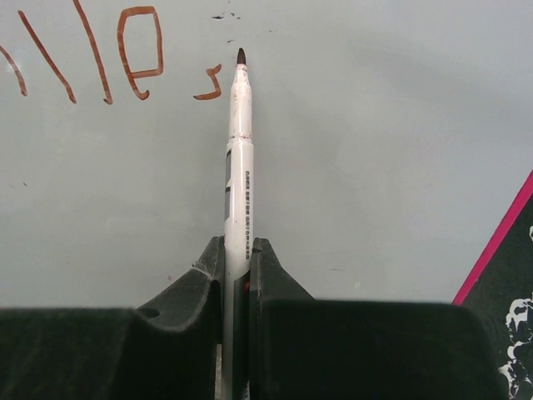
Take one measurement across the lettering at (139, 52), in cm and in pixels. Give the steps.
Real size ≈ 1.7 cm
Opposite edges: (120, 55), (161, 50)
Size in the image = √((161 - 120)² + (55 - 50)²) = 41 px
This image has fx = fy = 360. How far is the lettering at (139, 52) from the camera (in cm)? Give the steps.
Depth = focal length · real size / size in the image = 360 · 1.7 / 41 = 14.9 cm
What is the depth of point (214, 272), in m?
0.099
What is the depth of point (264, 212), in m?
0.197
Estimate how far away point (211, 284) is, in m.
0.090
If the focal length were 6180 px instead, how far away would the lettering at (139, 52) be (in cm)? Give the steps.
Depth = focal length · real size / size in the image = 6180 · 1.7 / 41 = 256.2 cm
